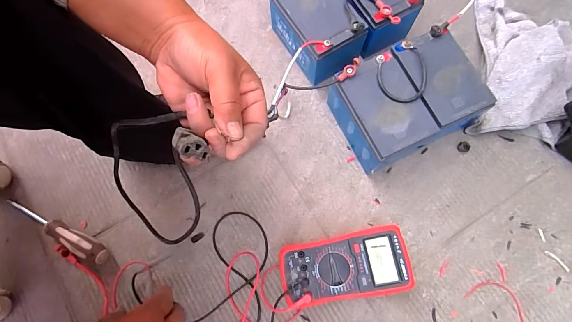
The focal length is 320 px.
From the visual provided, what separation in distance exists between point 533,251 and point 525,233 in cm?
2.9

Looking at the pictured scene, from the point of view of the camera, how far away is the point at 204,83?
0.825 ft

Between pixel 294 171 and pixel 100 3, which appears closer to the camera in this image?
pixel 100 3

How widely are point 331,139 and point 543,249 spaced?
0.376 m

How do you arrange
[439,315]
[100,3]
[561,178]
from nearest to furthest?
[100,3] → [439,315] → [561,178]

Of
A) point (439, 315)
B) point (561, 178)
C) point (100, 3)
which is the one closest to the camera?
point (100, 3)

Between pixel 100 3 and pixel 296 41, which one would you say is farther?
pixel 296 41

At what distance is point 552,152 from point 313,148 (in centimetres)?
40.6

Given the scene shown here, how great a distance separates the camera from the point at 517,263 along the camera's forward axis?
1.637ft

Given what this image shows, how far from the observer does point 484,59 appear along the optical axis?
575mm

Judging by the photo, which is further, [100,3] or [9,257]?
[9,257]

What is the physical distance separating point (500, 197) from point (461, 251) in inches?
4.60

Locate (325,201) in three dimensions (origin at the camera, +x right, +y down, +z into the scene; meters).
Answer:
(0.065, 0.068, 0.530)

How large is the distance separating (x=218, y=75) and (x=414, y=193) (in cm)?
41.2

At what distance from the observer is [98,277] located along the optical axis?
1.631 feet

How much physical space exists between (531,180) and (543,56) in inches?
7.95

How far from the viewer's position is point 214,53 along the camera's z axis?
251 millimetres

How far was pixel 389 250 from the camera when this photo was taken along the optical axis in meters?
0.465

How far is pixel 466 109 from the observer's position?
46.5cm

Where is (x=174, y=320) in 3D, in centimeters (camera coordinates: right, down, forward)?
(-11.5, 16.5, 32.8)

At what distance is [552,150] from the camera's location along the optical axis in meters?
0.542

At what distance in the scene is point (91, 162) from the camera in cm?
55.2

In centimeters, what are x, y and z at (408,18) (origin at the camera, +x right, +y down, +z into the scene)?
(21.0, -24.4, 54.4)
